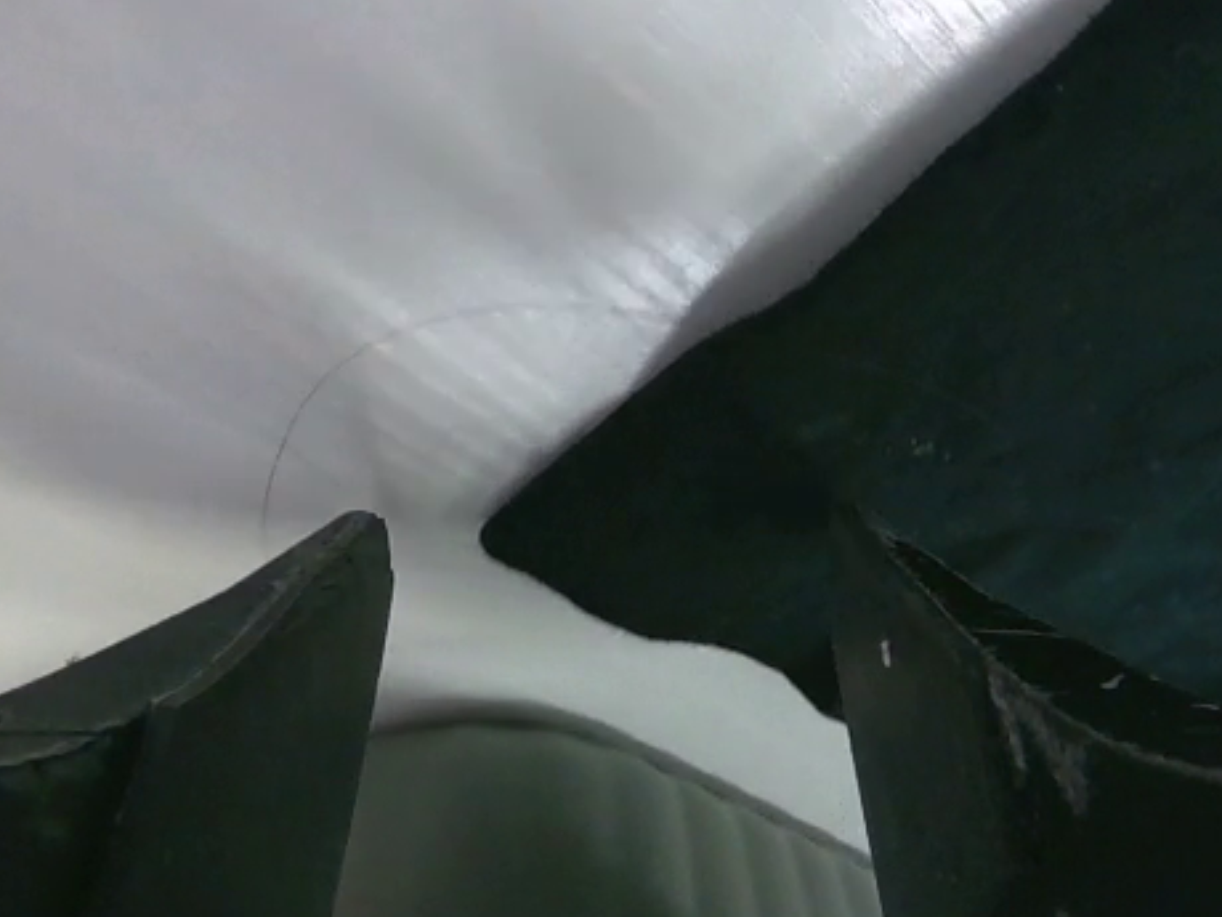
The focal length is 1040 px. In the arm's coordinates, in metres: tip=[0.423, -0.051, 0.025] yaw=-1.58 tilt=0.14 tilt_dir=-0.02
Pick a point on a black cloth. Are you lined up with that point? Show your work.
Black cloth: at (1119, 362)
Where the gripper would land: (604, 506)
Offset right in the picture ≈ 0.068 m
Offset up in the picture ≈ 0.026 m
Picture right, in the arm's axes = (cos(yaw), sin(yaw)) = (cos(-1.58), sin(-1.58)) = (-0.009, -1.000)
Picture up, in the arm's axes = (-sin(yaw), cos(yaw)) = (1.000, -0.009)
Move = offset right × picture right + offset up × picture up = 0.068 × (-0.009, -1.000) + 0.026 × (1.000, -0.009) = (0.025, -0.068) m
New position = tip + move = (0.423, -0.051) + (0.025, -0.068) = (0.448, -0.119) m
Distance to move = √(0.025² + (-0.068)²) = 0.072 m
Lined up (within 0.02 m)? 0.072 ≥ 0.02, so no
